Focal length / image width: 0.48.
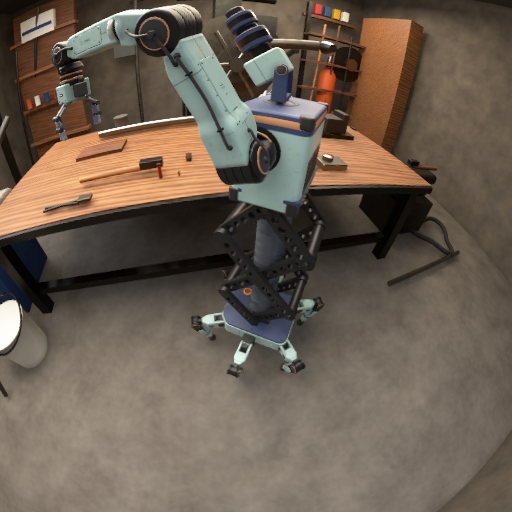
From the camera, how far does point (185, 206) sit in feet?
3.593

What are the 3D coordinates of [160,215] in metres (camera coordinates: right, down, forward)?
(-0.944, -0.400, 2.293)

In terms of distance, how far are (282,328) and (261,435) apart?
2.025 feet

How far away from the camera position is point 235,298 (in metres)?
1.117

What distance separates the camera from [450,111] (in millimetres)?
2328

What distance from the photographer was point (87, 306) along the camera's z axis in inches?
59.92

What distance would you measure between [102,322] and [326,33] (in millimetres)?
5717

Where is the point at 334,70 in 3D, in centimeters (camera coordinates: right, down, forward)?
(136.9, -323.5, 330.2)

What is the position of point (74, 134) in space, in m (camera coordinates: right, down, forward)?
(-2.957, -1.979, 2.910)

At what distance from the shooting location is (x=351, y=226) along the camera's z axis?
2373mm

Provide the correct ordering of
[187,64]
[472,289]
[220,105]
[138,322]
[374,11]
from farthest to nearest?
[374,11] > [472,289] > [138,322] > [220,105] > [187,64]

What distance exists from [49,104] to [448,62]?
19.607 ft

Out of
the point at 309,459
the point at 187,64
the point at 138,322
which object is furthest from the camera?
the point at 138,322

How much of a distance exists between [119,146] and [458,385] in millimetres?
3062

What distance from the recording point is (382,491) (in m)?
0.798

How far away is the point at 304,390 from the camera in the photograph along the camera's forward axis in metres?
1.275

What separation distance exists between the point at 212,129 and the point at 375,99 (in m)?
4.283

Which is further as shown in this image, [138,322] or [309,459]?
[138,322]

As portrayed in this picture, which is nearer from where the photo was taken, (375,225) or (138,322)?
(138,322)

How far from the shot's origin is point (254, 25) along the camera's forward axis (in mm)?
429

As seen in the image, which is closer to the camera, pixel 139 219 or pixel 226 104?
pixel 226 104

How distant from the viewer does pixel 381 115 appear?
128.08 inches

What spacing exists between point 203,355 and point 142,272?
2.165 ft
